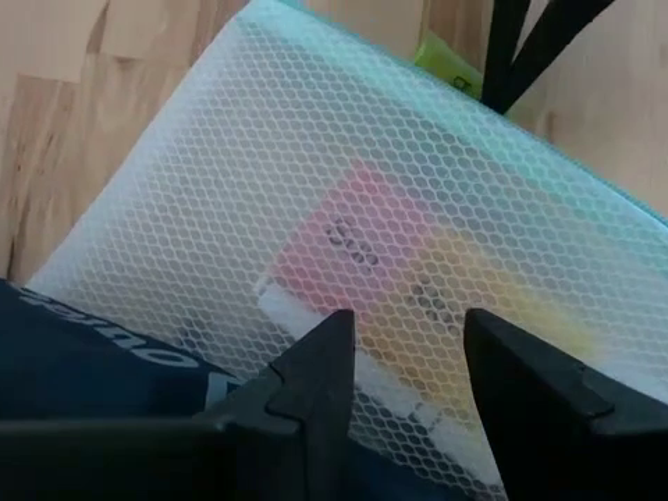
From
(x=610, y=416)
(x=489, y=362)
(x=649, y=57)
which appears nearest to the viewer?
(x=610, y=416)

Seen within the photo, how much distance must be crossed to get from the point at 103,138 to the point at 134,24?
0.163 ft

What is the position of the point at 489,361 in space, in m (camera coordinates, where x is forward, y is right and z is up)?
(0.087, 0.031, -0.022)

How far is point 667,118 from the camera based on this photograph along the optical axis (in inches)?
6.90

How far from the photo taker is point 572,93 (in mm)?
179

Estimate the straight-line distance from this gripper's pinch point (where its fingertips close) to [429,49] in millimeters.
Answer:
129

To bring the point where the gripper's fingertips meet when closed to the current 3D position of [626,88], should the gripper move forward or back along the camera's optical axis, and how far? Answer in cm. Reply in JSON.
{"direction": "forward", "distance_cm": 7.0}

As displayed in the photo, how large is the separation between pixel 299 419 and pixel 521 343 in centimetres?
4.6

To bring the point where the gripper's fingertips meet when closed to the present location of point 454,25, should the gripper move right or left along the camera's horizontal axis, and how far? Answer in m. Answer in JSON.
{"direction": "right", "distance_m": 0.031}

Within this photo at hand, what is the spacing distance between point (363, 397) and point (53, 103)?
6.46 inches

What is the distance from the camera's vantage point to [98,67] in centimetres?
18.8

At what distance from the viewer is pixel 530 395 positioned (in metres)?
0.070

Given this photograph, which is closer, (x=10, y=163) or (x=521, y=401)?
(x=521, y=401)

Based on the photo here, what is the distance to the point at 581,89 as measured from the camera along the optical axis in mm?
179

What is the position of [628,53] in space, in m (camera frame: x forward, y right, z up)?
(0.180, 0.125, 0.084)

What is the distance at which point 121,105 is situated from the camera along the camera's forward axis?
0.185m

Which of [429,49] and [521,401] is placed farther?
[429,49]

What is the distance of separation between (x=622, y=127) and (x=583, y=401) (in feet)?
0.526

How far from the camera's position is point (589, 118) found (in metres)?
0.177

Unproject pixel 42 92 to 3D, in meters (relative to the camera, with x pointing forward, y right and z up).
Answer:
(0.187, -0.114, 0.062)

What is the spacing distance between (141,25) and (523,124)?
0.161 metres

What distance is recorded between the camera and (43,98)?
0.186 m

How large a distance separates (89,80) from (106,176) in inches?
1.61

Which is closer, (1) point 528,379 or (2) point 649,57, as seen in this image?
(1) point 528,379

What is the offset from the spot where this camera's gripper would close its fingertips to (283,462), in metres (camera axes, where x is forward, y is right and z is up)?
(-0.059, -0.025, -0.003)

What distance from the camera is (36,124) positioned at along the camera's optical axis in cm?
18.5

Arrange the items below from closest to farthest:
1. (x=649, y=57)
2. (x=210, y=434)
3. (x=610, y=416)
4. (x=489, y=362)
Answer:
(x=210, y=434)
(x=610, y=416)
(x=489, y=362)
(x=649, y=57)
